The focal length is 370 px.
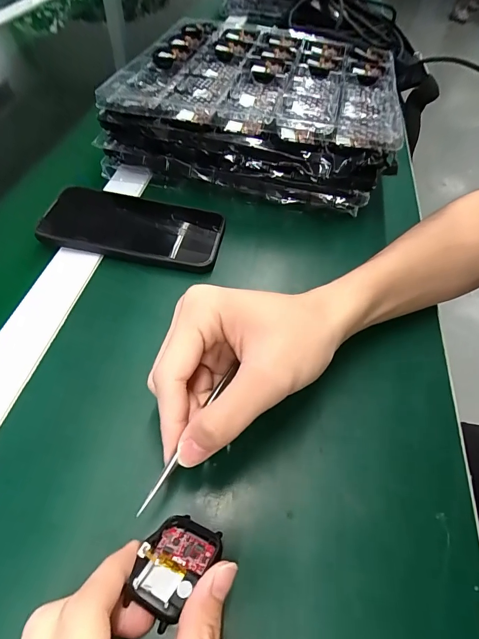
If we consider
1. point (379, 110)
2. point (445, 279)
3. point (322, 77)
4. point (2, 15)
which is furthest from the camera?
point (2, 15)

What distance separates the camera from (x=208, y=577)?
0.570 feet

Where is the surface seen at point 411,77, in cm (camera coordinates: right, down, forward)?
(24.0, -33.7, 52.0)

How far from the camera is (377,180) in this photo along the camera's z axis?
356mm

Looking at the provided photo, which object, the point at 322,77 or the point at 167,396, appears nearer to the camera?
the point at 167,396

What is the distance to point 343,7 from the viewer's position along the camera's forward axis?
469 mm

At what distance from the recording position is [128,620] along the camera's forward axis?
0.175 metres

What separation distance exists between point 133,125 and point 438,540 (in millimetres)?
411

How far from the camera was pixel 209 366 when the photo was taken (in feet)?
0.789

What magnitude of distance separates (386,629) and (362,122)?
379 mm

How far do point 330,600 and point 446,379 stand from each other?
0.575ft

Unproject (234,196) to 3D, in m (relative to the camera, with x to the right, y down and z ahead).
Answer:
(-0.006, -0.131, 0.396)

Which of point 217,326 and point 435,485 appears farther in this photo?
point 435,485

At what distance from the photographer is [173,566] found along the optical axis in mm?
188

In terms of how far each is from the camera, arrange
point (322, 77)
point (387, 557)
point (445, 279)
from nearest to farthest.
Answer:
1. point (387, 557)
2. point (445, 279)
3. point (322, 77)

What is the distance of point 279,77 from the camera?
39.7 centimetres

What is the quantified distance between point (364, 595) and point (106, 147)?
17.35 inches

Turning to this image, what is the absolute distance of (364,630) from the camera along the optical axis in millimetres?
198

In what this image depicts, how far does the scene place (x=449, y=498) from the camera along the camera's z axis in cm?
22.8

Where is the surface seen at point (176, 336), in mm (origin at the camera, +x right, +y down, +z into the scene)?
(-34, 9, 201)

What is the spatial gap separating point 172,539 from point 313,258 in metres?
0.314

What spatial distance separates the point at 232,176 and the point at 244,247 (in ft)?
0.244

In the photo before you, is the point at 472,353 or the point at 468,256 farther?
the point at 472,353
